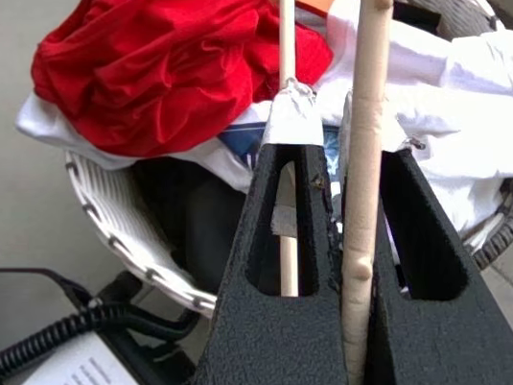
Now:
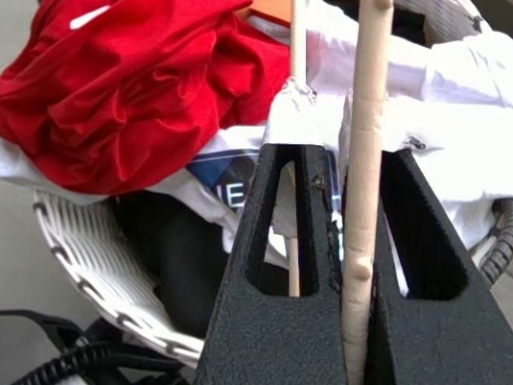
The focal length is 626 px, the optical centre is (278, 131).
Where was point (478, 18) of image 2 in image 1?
[493, 18]
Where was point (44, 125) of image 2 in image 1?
[89, 86]
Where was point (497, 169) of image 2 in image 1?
[508, 152]
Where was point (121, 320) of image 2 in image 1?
[150, 274]
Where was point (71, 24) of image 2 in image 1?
out of view
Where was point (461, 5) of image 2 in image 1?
[479, 5]
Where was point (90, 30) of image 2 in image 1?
out of view
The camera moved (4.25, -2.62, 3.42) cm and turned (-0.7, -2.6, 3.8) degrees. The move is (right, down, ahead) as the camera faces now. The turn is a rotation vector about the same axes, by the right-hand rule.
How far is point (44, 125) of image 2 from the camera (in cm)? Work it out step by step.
Same point in image 1: (89, 86)
Lens distortion: small
With the camera's turn undone = (89, 86) rotated by (0.7, 2.6, -3.8) degrees = (117, 90)
Parallax in x = 117 - 44 = 73 px
Pixels from centre = 117 - 278 = -161 px
Depth = (focal length * move right - pixels from centre * move ahead) / parallax = (626 * 4.25 - (-161) * 3.42) / 73 = (2660.5 - (-550.62)) / 73 = 3211.12 / 73 = 44.0 cm
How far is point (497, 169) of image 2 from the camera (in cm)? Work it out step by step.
Same point in image 1: (508, 152)
Lens distortion: small
With the camera's turn undone = (508, 152) rotated by (0.7, 2.6, -3.8) degrees = (541, 128)
Parallax in x = 541 - 497 = 44 px
Pixels from centre = 541 - 278 = 263 px
Depth = (focal length * move right - pixels from centre * move ahead) / parallax = (626 * 4.25 - 263 * 3.42) / 44 = (2660.5 - 899.46) / 44 = 1761.04 / 44 = 40.0 cm
